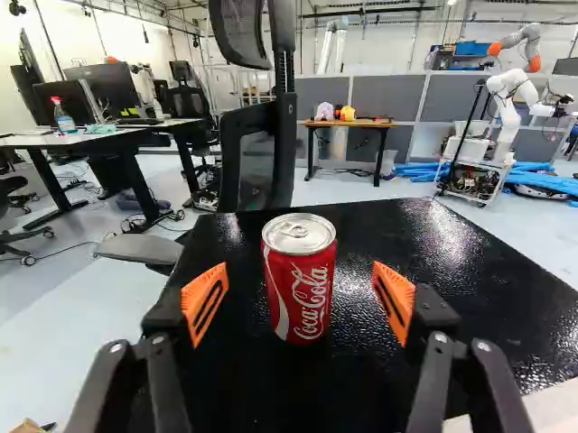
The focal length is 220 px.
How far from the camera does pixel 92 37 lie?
4.906m

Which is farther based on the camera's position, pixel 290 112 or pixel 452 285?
pixel 290 112

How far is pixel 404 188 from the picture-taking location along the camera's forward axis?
2619 millimetres

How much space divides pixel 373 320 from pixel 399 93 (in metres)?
3.107

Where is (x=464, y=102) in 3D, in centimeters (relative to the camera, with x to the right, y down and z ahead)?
(192.9, -142.9, 245.4)

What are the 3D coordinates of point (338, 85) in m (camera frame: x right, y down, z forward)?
(0.505, -1.750, 2.673)

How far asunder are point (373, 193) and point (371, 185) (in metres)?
0.269

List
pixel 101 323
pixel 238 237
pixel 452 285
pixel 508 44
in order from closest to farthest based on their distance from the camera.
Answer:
pixel 452 285 → pixel 238 237 → pixel 101 323 → pixel 508 44

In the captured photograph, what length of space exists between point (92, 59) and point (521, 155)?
8762 millimetres

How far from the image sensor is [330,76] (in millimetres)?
2643

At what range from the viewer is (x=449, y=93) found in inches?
96.36

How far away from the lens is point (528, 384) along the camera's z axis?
16.0cm

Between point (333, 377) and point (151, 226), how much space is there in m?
2.141

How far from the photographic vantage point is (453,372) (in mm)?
99

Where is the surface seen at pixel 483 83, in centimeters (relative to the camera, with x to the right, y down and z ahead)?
(157.8, -121.1, 178.4)

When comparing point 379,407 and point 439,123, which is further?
point 439,123

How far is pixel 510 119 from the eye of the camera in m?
1.837

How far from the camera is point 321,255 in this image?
145mm

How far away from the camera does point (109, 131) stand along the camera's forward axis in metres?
1.461

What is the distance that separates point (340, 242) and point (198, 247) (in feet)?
0.732

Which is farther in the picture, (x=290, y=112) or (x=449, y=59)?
(x=449, y=59)

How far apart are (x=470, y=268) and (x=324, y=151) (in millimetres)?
3098

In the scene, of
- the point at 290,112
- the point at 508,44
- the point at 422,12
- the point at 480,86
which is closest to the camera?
the point at 290,112
